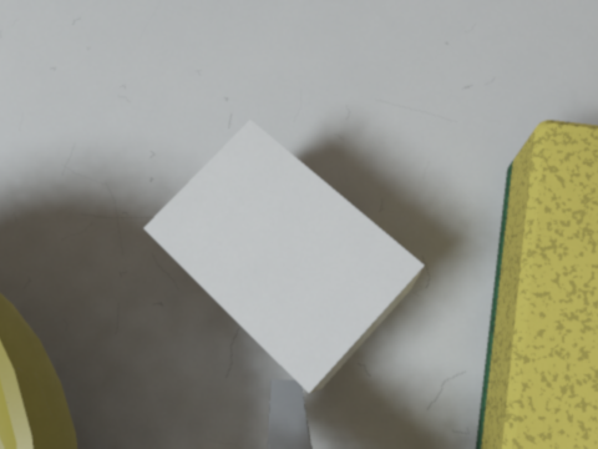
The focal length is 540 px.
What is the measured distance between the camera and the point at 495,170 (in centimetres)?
16.2

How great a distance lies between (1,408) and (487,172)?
158 mm

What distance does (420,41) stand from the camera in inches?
6.94

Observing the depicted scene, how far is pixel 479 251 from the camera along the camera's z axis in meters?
0.16

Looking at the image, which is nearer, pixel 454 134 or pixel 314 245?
pixel 314 245

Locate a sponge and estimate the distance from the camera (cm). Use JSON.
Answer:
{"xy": [587, 293], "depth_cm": 12.2}

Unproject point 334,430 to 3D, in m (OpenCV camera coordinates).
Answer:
(0.010, 0.056, 0.148)

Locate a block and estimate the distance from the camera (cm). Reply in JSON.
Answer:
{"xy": [285, 255], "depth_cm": 12.6}

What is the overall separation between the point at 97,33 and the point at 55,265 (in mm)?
84

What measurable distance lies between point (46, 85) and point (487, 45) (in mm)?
150

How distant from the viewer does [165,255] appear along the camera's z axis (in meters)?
0.17

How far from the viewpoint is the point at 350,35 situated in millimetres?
180

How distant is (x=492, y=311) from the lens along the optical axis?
0.487ft

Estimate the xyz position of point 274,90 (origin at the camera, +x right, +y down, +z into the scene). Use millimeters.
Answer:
(-8, -44, 178)

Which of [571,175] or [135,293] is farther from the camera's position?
[135,293]

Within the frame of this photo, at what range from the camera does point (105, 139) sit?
180mm

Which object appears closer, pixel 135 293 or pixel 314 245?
pixel 314 245

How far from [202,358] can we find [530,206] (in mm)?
97

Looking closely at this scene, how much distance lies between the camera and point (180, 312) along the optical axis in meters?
0.16
